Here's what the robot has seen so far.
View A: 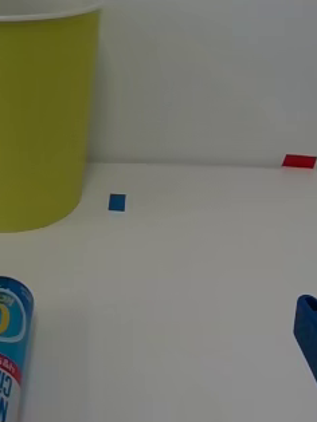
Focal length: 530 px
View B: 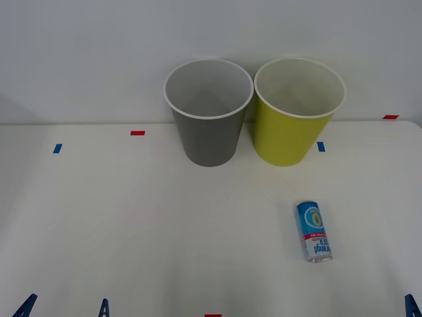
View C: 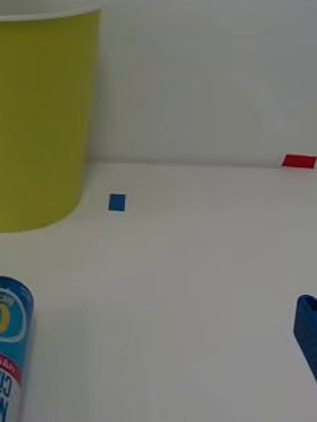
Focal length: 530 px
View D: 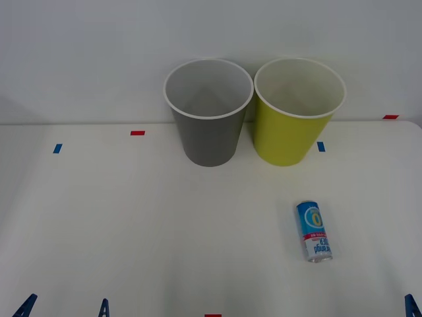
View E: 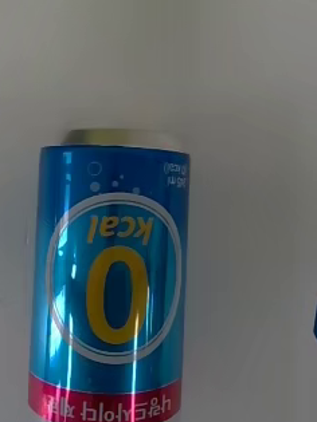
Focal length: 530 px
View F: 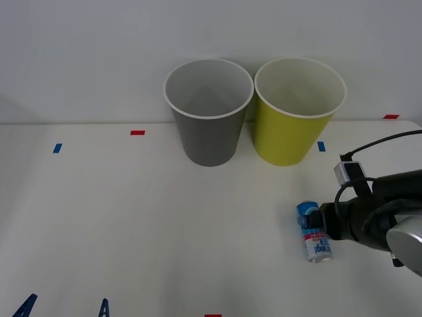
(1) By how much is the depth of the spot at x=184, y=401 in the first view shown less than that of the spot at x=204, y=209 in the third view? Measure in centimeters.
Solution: 22.9 cm
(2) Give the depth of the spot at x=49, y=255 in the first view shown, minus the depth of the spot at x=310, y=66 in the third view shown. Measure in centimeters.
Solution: -13.5 cm
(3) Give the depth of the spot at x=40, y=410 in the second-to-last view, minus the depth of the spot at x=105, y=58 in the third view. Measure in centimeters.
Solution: -46.2 cm
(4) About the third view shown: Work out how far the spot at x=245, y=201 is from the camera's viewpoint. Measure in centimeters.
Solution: 64.7 cm
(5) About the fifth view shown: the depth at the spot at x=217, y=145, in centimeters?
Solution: 21.3 cm
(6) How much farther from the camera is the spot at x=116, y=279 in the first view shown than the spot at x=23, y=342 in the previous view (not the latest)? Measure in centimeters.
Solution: 28.9 cm
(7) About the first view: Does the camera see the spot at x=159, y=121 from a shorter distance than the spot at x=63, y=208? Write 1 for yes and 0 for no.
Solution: 0
